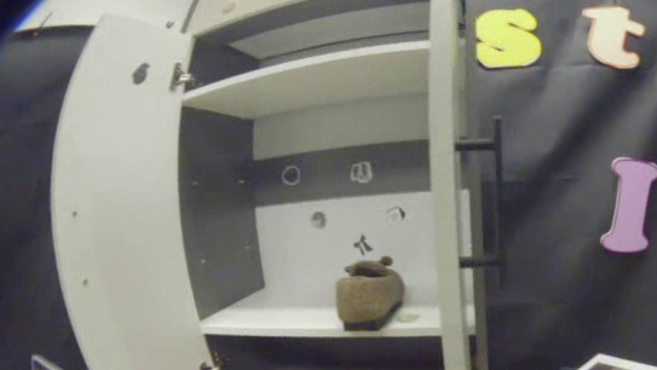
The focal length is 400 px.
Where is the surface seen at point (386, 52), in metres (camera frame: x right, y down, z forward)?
(0.063, -0.221, 0.535)

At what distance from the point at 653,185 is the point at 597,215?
0.197m

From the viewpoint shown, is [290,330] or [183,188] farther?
[183,188]

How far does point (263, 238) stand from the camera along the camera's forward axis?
0.908 meters

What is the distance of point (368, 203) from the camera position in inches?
32.38

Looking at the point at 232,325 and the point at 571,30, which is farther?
the point at 571,30

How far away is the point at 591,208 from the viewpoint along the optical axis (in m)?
0.825

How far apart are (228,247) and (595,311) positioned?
37.29 inches

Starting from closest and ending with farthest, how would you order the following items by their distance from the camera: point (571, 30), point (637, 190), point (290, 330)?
point (290, 330), point (637, 190), point (571, 30)

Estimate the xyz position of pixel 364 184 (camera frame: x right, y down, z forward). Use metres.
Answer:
(0.078, 0.000, 0.831)

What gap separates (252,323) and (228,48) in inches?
24.73

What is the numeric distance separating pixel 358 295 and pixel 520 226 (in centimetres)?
61.7

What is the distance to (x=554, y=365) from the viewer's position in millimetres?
804

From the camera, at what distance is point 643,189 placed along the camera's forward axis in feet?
2.498

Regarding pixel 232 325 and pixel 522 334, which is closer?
pixel 232 325

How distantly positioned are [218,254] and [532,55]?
98.4cm

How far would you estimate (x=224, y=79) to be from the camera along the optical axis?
2.575 feet

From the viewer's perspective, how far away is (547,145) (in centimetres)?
89.0

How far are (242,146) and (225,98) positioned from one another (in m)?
0.206

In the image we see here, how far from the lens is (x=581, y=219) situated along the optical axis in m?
0.833

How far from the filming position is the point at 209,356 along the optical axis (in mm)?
620

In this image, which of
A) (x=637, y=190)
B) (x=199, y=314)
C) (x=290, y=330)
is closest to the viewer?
(x=290, y=330)

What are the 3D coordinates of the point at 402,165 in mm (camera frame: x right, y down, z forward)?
(153, -47, 805)
